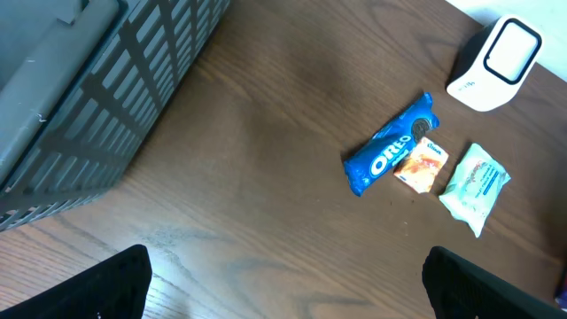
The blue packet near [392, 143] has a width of 5.6cm.
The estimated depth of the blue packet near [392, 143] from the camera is 41.2cm.
